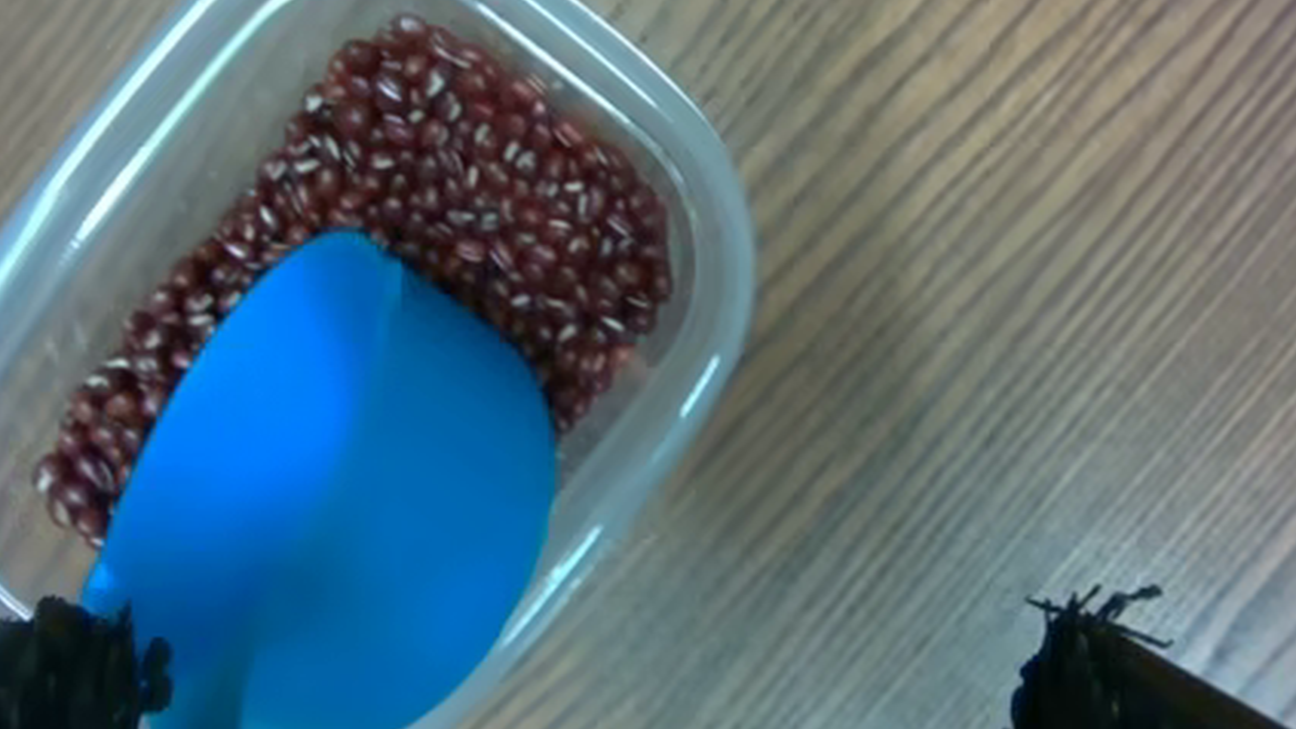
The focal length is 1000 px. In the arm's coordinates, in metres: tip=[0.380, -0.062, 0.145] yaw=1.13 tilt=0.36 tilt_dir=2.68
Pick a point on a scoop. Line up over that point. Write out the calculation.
Scoop: pixel (375, 555)
Where the gripper would land: (586, 463)
Offset right in the picture ≈ -0.029 m
Offset up in the picture ≈ -0.004 m
Picture right, in the arm's axes = (cos(yaw), sin(yaw)) = (cos(1.13), sin(1.13)) = (0.427, 0.904)
Picture up, in the arm's axes = (-sin(yaw), cos(yaw)) = (-0.904, 0.427)
Move = offset right × picture right + offset up × picture up = -0.029 × (0.427, 0.904) + (-0.004) × (-0.904, 0.427) = (-0.009, -0.028) m
Target = tip + move = (0.380, -0.062) + (-0.009, -0.028) = (0.371, -0.090) m
Length of the move = √((-0.009)² + (-0.028)²) = 0.029 m
Lined up already (within 0.02 m)? 0.029 ≥ 0.02, so no
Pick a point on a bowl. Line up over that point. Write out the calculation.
Bowl: pixel (139, 185)
Where the gripper would land: (586, 463)
Offset right in the picture ≈ -0.082 m
Offset up in the picture ≈ 0.050 m
Picture right, in the arm's axes = (cos(yaw), sin(yaw)) = (cos(1.13), sin(1.13)) = (0.427, 0.904)
Picture up, in the arm's axes = (-sin(yaw), cos(yaw)) = (-0.904, 0.427)
Move = offset right × picture right + offset up × picture up = -0.082 × (0.427, 0.904) + 0.050 × (-0.904, 0.427) = (-0.080, -0.053) m
Target = tip + move = (0.380, -0.062) + (-0.080, -0.053) = (0.300, -0.115) m
Length of the move = √((-0.080)² + (-0.053)²) = 0.096 m
Lined up already (within 0.02 m)? 0.096 ≥ 0.02, so no
